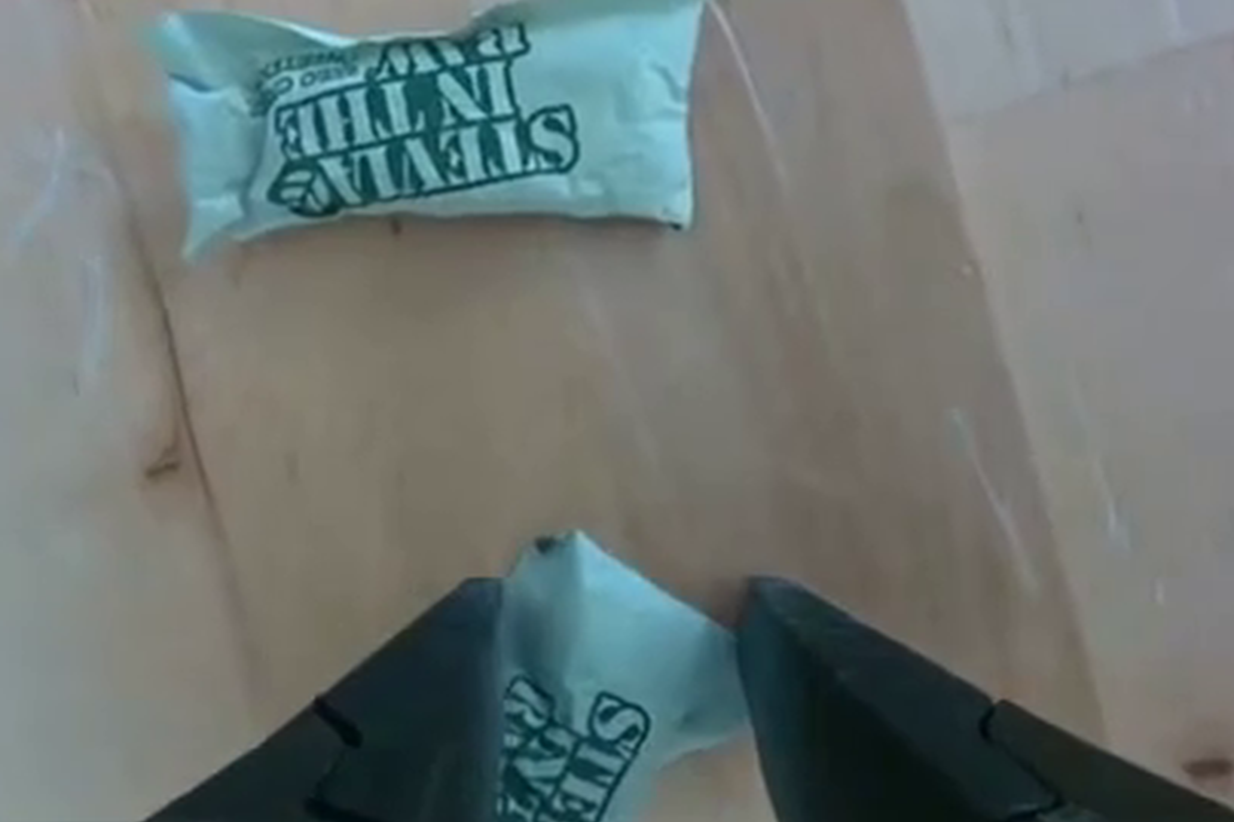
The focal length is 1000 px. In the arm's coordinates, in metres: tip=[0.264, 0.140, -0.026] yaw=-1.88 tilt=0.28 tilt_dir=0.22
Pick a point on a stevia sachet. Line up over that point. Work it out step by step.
Stevia sachet: at (575, 719)
Spot straight below the gripper: (649, 629)
Gap right in the picture ≈ -0.008 m
Gap up in the picture ≈ -0.009 m
Picture right, in the arm's axes = (cos(yaw), sin(yaw)) = (cos(-1.88), sin(-1.88)) = (-0.304, -0.953)
Picture up, in the arm's axes = (-sin(yaw), cos(yaw)) = (0.953, -0.304)
Move = gap right * picture right + gap up * picture up = -0.008 * (-0.304, -0.953) + (-0.009) * (0.953, -0.304) = (-0.006, 0.010) m
New position = tip + move = (0.264, 0.140) + (-0.006, 0.010) = (0.258, 0.150) m
Distance to move = sqrt((-0.006)^2 + 0.010^2) = 0.012 m
Lined up to begin with (within 0.02 m)? 0.012 < 0.02, so yes
